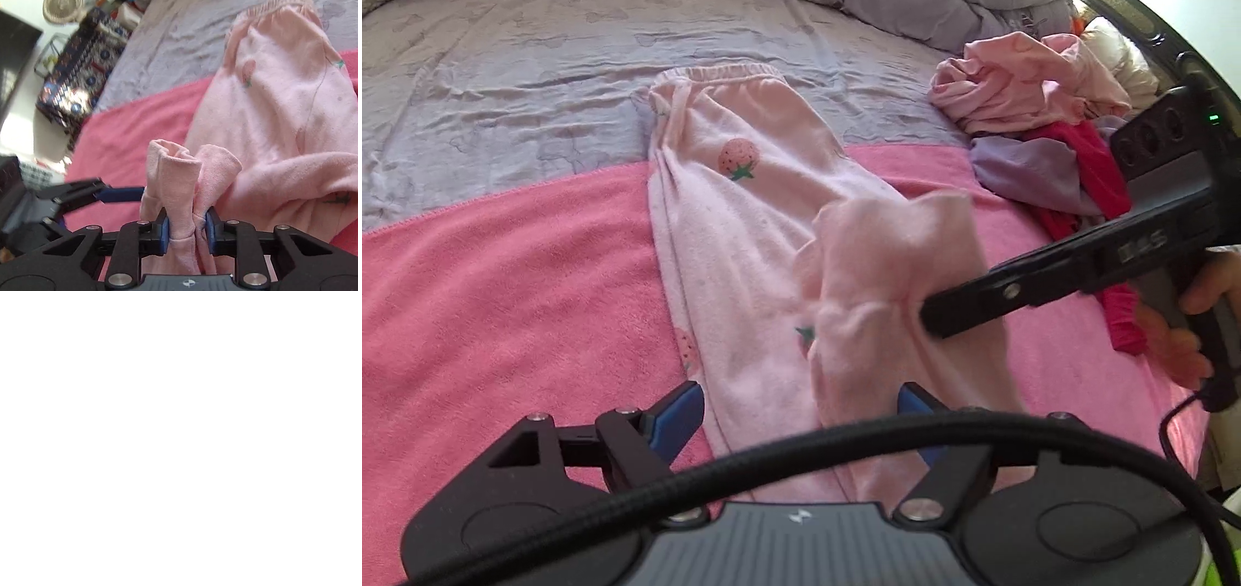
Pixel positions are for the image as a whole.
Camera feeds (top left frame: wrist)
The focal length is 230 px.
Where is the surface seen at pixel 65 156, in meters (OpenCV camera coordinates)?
(-0.831, 0.075, 1.529)

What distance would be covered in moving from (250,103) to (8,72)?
5.281ft

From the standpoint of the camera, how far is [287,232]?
78 mm

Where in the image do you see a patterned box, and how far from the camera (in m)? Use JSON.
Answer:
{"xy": [79, 68], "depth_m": 1.324}

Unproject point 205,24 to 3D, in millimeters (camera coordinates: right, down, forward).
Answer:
(46, -220, 375)

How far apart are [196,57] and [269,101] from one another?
19.6 centimetres

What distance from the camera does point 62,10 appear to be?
1084mm

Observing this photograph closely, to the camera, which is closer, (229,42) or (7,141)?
(229,42)

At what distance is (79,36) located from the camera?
1.291 metres

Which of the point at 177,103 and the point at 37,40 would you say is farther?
the point at 37,40

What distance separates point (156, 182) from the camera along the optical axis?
0.132 meters

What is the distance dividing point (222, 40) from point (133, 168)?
0.776 feet

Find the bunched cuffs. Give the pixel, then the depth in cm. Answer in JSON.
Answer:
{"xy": [184, 178], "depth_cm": 12.2}

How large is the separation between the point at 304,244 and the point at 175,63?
0.376 meters

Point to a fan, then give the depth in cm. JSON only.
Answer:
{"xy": [62, 4], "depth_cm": 106.5}

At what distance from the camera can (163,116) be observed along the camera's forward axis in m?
0.334

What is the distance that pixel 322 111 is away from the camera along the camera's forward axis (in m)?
0.148

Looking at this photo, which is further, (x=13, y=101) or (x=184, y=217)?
(x=13, y=101)

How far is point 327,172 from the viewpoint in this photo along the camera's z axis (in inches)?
4.84

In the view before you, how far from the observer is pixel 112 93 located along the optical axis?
0.564 m
